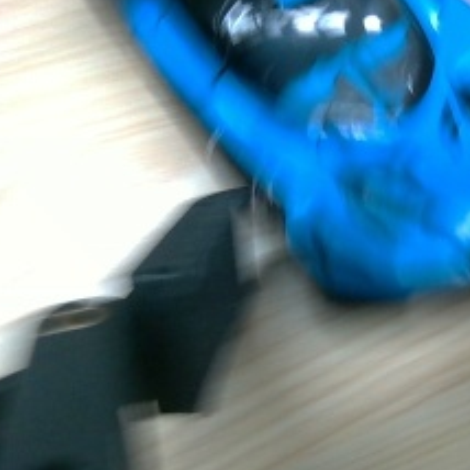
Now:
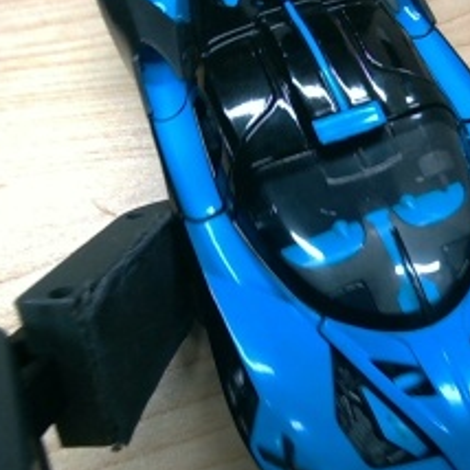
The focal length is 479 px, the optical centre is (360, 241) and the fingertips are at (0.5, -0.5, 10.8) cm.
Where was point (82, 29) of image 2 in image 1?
[52, 10]
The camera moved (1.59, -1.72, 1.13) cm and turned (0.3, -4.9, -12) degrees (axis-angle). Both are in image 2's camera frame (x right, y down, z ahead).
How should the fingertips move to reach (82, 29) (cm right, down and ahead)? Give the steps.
In image 1: (52, 10)
Lens distortion: small
Without the rotation = (52, 10) rotated by (-0.3, 4.9, 12) degrees = (158, -29)
Parallax in x = 158 - 82 = 76 px
Pixels from centre = 158 - 360 = -202 px
Depth = (focal length * move right - pixels from centre * move ahead) / parallax = (479 * 1.59 - (-202) * 1.13) / 76 = (761.61 - (-228.26)) / 76 = 989.87 / 76 = 13.0 cm
Right of the camera = (x - centre x) * depth / focal length = (82 - 360) * 13.0 / 479 = -7.5 cm
Down from the camera = (y - centre y) * depth / focal length = (29 - 241) * 13.0 / 479 = -5.8 cm
From the fingertips = (right, down, depth) - fingertips = (-7.5, -5.8, 13.0) - (0.5, -0.5, 10.8) = (-8.0, -5.3, 2.2) cm
Between the fingers? no
